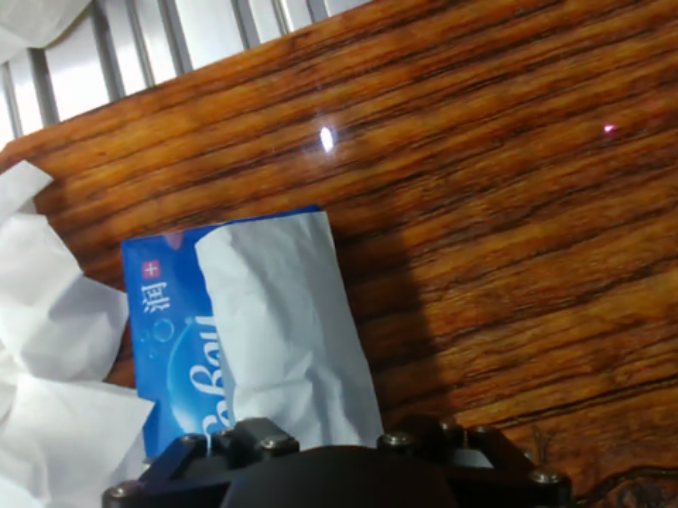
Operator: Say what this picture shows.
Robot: A gripper is positioned above a wood-grain surface holding a blue pack partly covered by white paper, with crumpled white tissues beside it.
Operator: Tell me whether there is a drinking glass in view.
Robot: No, there isn't one.
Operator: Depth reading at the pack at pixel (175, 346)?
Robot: 28.3 centimetres.
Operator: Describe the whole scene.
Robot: A blue pack with white lettering lies on a shiny brown wood-grain surface, partly covered by a piece of white paper. Crumpled white tissues are on the left, and a ridged silvery surface is visible at the top left. Dark gripper parts show along the bottom edge.
